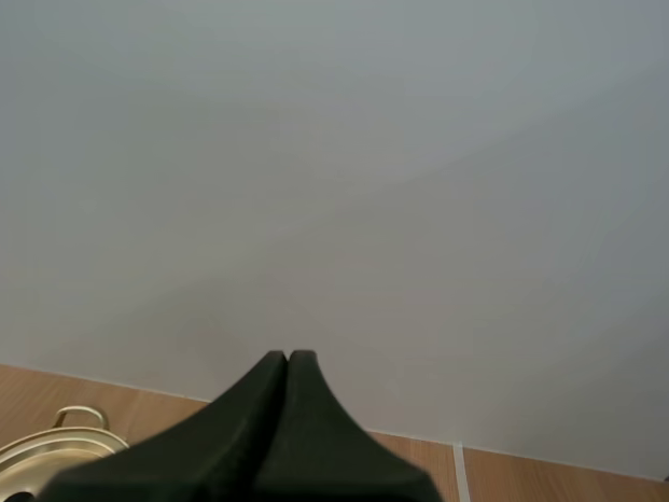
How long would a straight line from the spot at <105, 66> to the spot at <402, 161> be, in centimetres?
Estimated: 23.8 cm.
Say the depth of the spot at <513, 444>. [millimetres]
Roughly 499 mm from the viewpoint.
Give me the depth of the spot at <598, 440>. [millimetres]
Close to 476 mm.
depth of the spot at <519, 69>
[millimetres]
It's 281 mm away.
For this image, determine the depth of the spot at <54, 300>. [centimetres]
Maybe 46.7 cm.
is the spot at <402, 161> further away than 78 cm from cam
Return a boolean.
False
